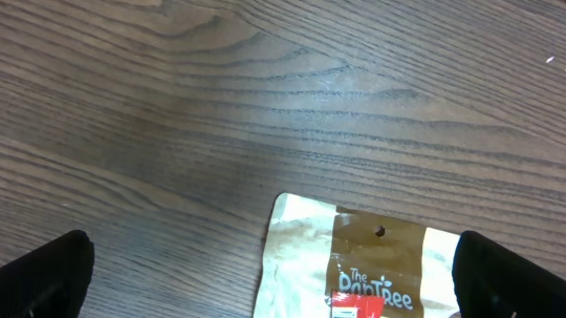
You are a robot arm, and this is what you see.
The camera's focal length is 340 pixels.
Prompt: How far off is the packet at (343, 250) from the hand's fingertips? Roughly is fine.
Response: About 169 mm.

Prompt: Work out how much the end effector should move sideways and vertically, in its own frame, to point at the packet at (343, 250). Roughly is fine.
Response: 54 mm to the right, 114 mm down.

